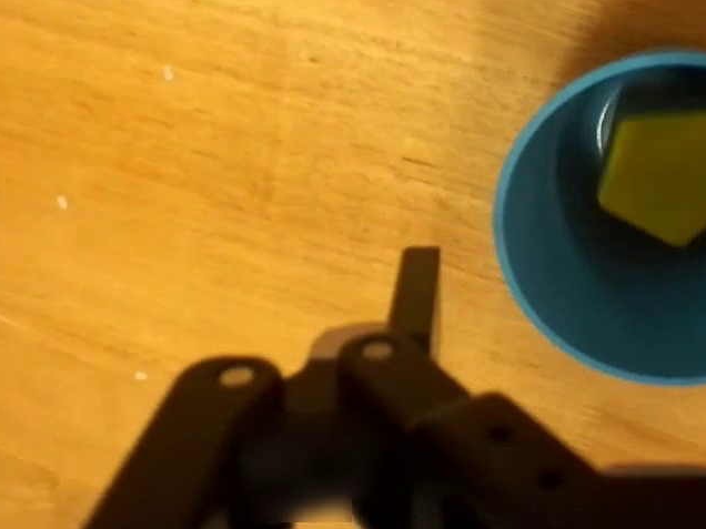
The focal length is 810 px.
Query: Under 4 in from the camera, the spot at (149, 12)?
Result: No.
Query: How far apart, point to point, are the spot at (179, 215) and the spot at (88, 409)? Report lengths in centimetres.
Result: 10.6 cm.
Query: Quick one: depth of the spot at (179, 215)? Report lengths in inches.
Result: 12.1 in.
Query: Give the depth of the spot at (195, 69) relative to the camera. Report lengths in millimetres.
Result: 281 mm.
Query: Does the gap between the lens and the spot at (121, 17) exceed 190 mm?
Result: Yes.
